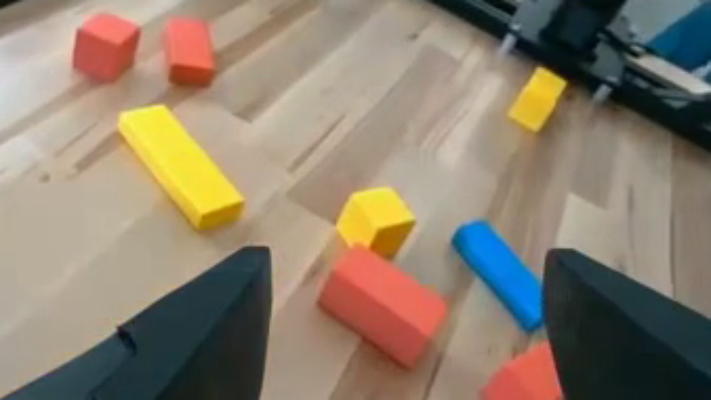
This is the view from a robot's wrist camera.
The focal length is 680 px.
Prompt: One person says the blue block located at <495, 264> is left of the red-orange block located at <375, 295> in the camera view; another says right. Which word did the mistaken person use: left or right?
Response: Left.

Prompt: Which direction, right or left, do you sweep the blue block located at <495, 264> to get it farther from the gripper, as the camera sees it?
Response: Right.

